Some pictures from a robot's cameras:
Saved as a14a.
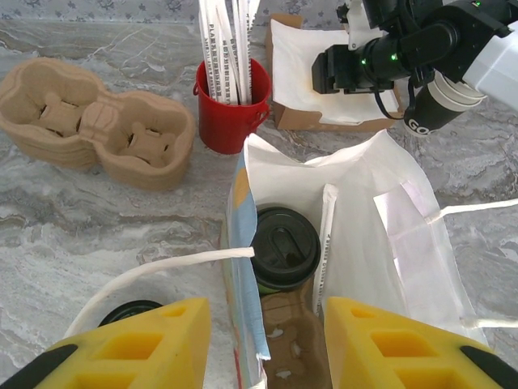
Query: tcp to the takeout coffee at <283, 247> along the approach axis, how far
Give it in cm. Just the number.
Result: 20.2
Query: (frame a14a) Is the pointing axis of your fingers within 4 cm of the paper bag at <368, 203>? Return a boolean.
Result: false
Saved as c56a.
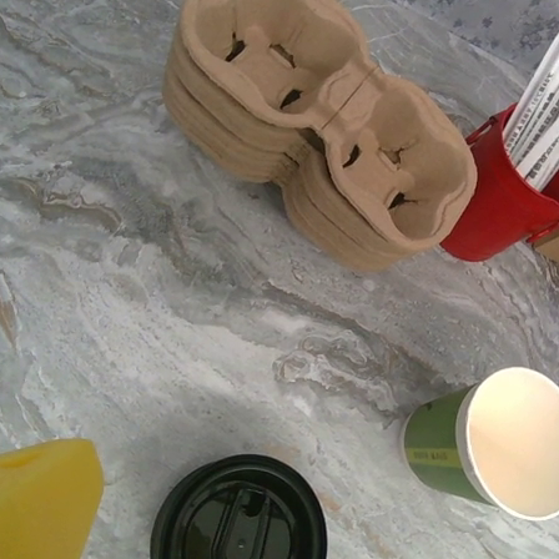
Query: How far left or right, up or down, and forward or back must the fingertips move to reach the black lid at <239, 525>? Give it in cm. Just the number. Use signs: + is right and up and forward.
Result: [-5.8, -17.6, 12.3]
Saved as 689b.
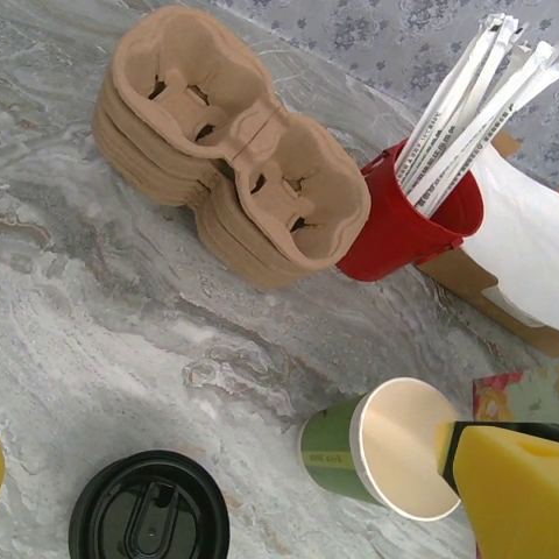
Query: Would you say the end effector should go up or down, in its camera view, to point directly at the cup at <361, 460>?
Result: down
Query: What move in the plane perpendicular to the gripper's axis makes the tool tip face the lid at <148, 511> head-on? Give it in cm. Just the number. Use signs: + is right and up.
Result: [-4.8, -18.2]
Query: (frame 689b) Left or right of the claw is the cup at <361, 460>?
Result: right
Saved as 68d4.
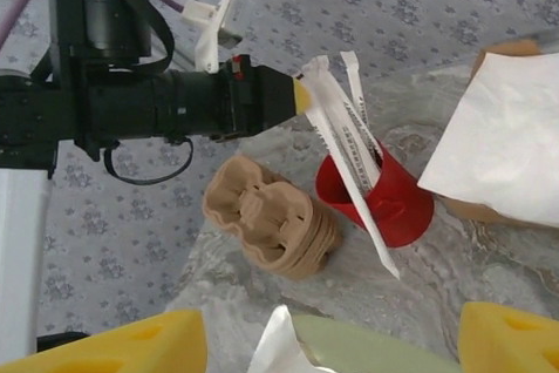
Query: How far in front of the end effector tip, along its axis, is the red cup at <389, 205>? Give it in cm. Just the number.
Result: 35.4
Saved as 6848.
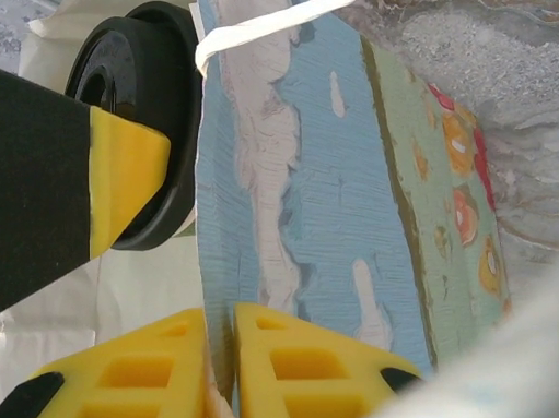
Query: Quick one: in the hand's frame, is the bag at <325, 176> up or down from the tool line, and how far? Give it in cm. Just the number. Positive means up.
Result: 0.4
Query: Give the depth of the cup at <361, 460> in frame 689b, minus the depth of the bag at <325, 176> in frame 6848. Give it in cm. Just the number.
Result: 12.7
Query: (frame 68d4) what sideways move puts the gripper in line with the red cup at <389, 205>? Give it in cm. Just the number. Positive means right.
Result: 6.9
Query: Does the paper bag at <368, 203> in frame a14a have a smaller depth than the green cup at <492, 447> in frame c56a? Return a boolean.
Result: true
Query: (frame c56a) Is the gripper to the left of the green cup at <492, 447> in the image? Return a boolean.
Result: true
